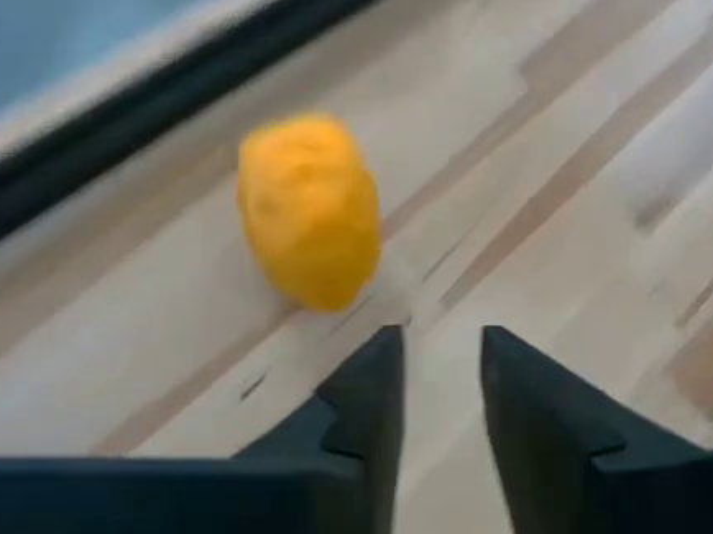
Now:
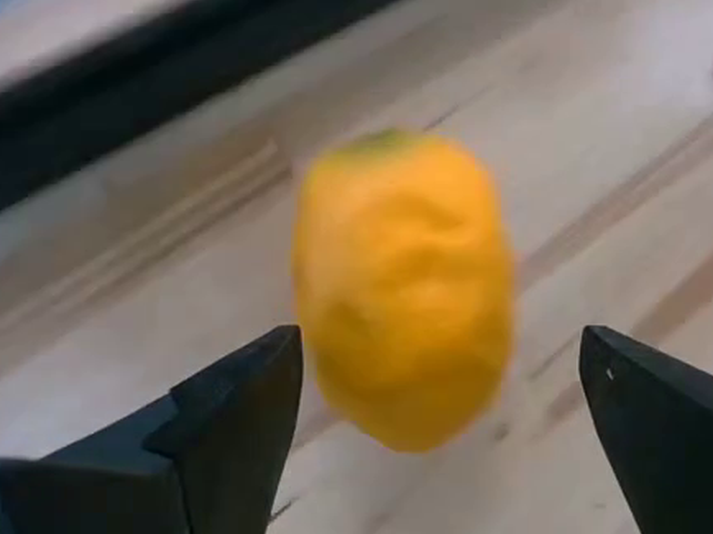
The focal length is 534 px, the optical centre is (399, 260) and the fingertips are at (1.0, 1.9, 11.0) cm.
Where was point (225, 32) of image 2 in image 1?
[186, 80]
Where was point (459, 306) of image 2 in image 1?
[333, 191]
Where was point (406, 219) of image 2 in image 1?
[296, 150]
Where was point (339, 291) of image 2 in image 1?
[262, 193]
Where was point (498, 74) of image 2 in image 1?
[369, 87]
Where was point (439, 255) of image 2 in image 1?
[317, 166]
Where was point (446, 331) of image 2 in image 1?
[327, 207]
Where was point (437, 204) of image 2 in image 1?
[314, 142]
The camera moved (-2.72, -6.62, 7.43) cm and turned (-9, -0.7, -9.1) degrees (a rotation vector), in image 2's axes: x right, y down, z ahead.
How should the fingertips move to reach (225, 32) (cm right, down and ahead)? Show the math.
In image 1: (186, 80)
Lens distortion: small
Corrected for the turn = (186, 80) rotated by (9, 0.7, 9.1) degrees = (218, -52)
Shift in y = -52 - 32 = -84 px
Pixels from centre = -52 - 260 = -312 px
Depth = (focal length * move down - pixels from centre * move ahead) / shift = (534 * (-6.62) - (-312) * 7.43) / (-84) = (-3535.08 - (-2318.16)) / (-84) = -1216.92 / (-84) = 14.5 cm
Right of the camera = (x - centre x) * depth / focal length = (225 - 399) * 14.5 / 534 = -4.7 cm
Down from the camera = (y - centre y) * depth / focal length = (32 - 260) * 14.5 / 534 = -6.2 cm
From the fingertips = (right, down, depth) - fingertips = (-4.7, -6.2, 14.5) - (1.0, 1.9, 11.0) = (-5.7, -8.1, 3.5) cm
Between the fingers? no
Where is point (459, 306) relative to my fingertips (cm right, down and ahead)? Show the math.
In image 1: (333, 191)
Lens distortion: small
Corrected for the turn = (333, 191) rotated by (9, 0.7, 9.1) degrees = (356, 94)
Shift in y = 94 - 306 = -212 px
Pixels from centre = 94 - 260 = -166 px
Depth = (focal length * move down - pixels from centre * move ahead) / shift = (534 * (-6.62) - (-166) * 7.43) / (-212) = (-3535.08 - (-1233.38)) / (-212) = -2301.7 / (-212) = 10.9 cm
Right of the camera = (x - centre x) * depth / focal length = (459 - 399) * 10.9 / 534 = 1.2 cm
Down from the camera = (y - centre y) * depth / focal length = (306 - 260) * 10.9 / 534 = 0.9 cm
From the fingertips = (right, down, depth) - fingertips = (1.2, 0.9, 10.9) - (1.0, 1.9, 11.0) = (0.2, -1.0, -0.1) cm
Between the fingers? yes
